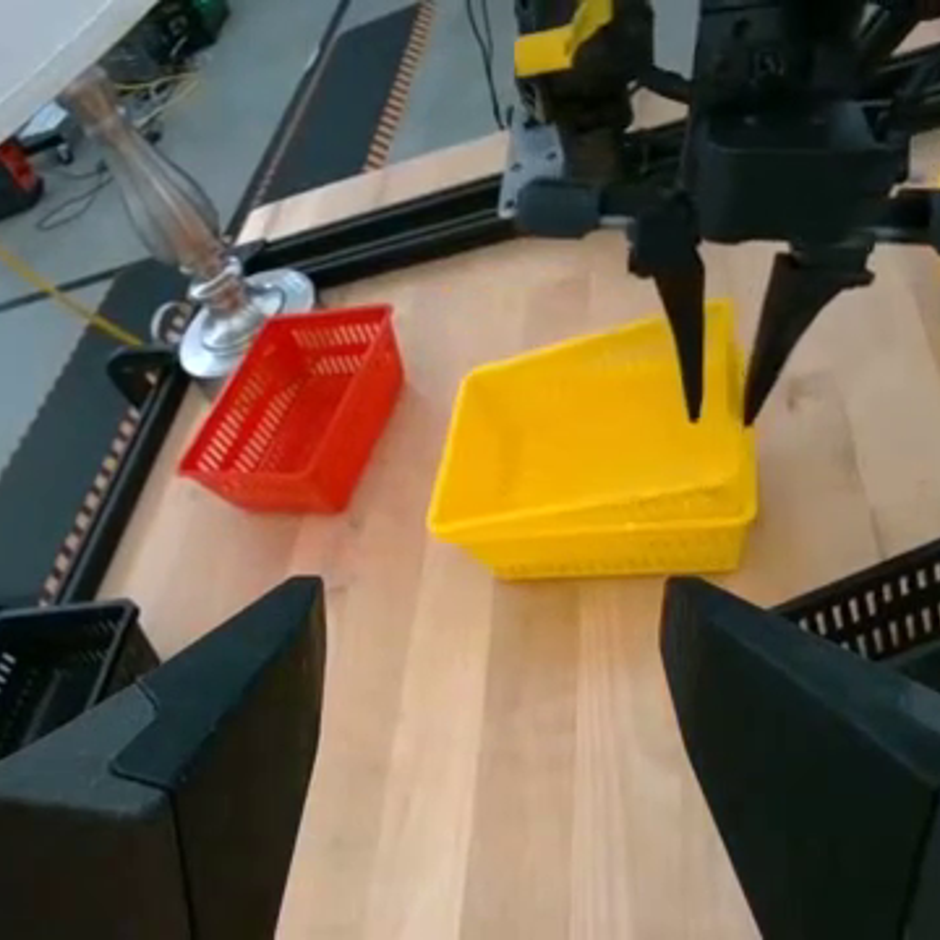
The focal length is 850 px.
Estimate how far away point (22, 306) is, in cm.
324.1
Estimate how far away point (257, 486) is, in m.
0.539
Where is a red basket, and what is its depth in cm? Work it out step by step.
Position in the image: (285, 442)
Edge pixels: (251, 508), (349, 312)
Apparent size = sqrt((349 - 251)**2 + (508 - 312)**2) = 219 px
Real size ~ 15.7 cm
Distance from the camera = focal length * real size / apparent size = 850 * 15.7 / 219 = 60.9 cm
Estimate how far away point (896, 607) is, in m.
0.337
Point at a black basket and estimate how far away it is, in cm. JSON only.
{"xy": [63, 654], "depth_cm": 52.8}
